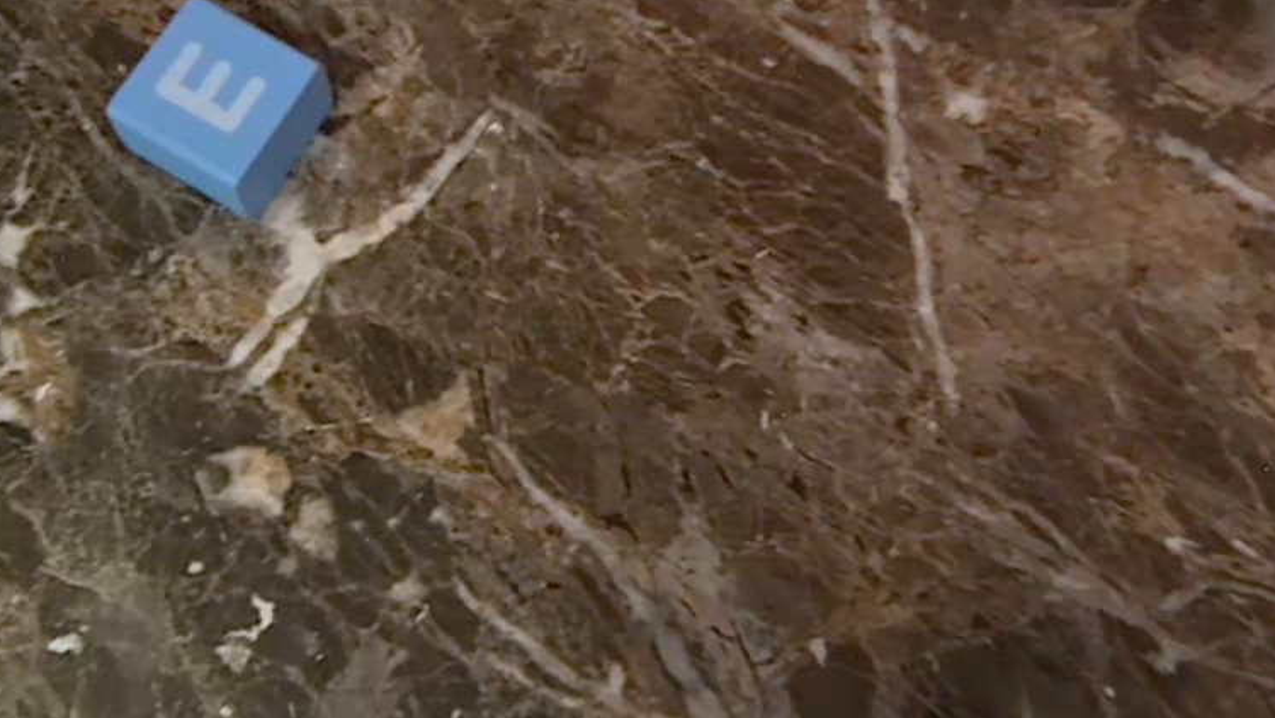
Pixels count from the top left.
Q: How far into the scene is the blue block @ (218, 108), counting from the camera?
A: 21.7 cm
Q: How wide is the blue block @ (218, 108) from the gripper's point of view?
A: 3.4 cm
